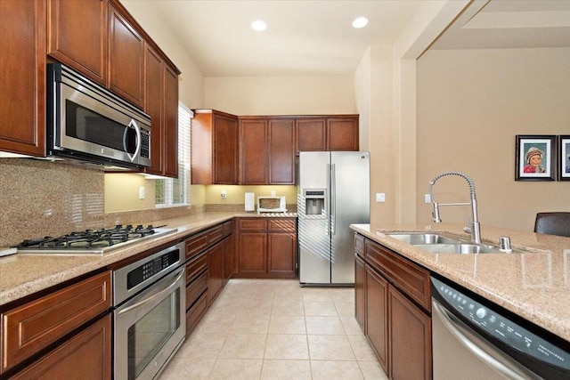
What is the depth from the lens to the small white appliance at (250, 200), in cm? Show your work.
Edges: (249, 192), (249, 211)
Actual size parallel to the image plane ≈ 31.0 cm
Size in the image = 211 − 192 = 19 px
Focal length ≈ 280 px
Distance from the camera = focal length × actual size ÷ size in the image = 280 × 31.0 ÷ 19 = 456.8 cm
